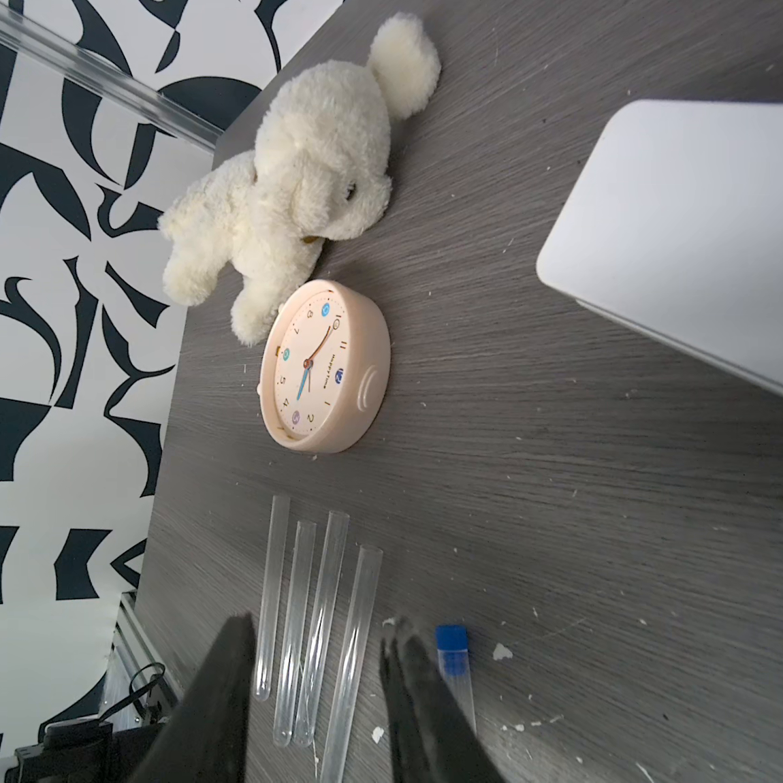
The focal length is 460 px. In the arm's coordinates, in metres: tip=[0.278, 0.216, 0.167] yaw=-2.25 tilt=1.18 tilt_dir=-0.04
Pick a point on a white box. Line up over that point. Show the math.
White box: pixel (764, 249)
Where the gripper would land: (665, 610)
Gap right in the image: about 0.068 m
Gap up in the image: about 0.094 m
Image right, in the arm's axes = (cos(yaw), sin(yaw)) = (cos(-2.25), sin(-2.25)) = (-0.628, -0.778)
Image up, in the arm's axes = (-sin(yaw), cos(yaw)) = (0.778, -0.628)
Move = gap right * image right + gap up * image up = 0.068 * (-0.628, -0.778) + 0.094 * (0.778, -0.628) = (0.030, -0.112) m
Goal = tip + move = (0.278, 0.216) + (0.030, -0.112) = (0.308, 0.104) m
Length of the move = sqrt(0.030^2 + (-0.112)^2) = 0.116 m
Lined up to begin with (within 0.02 m)? 0.116 >= 0.02, so no
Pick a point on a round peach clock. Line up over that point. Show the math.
Round peach clock: pixel (325, 366)
Where the gripper would land: (665, 610)
Gap right in the image: about -0.168 m
Gap up in the image: about 0.139 m
Image right, in the arm's axes = (cos(yaw), sin(yaw)) = (cos(-2.25), sin(-2.25)) = (-0.628, -0.778)
Image up, in the arm's axes = (-sin(yaw), cos(yaw)) = (0.778, -0.628)
Move = gap right * image right + gap up * image up = -0.168 * (-0.628, -0.778) + 0.139 * (0.778, -0.628) = (0.214, 0.043) m
Goal = tip + move = (0.278, 0.216) + (0.214, 0.043) = (0.492, 0.259) m
Length of the move = sqrt(0.214^2 + 0.043^2) = 0.218 m
Lined up to begin with (within 0.02 m)? 0.218 >= 0.02, so no
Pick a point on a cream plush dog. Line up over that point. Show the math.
Cream plush dog: pixel (297, 177)
Where the gripper would land: (665, 610)
Gap right in the image: about -0.121 m
Gap up in the image: about 0.235 m
Image right, in the arm's axes = (cos(yaw), sin(yaw)) = (cos(-2.25), sin(-2.25)) = (-0.628, -0.778)
Image up, in the arm's axes = (-sin(yaw), cos(yaw)) = (0.778, -0.628)
Move = gap right * image right + gap up * image up = -0.121 * (-0.628, -0.778) + 0.235 * (0.778, -0.628) = (0.259, -0.053) m
Goal = tip + move = (0.278, 0.216) + (0.259, -0.053) = (0.537, 0.163) m
Length of the move = sqrt(0.259^2 + (-0.053)^2) = 0.264 m
Lined up to begin with (within 0.02 m)? 0.264 >= 0.02, so no
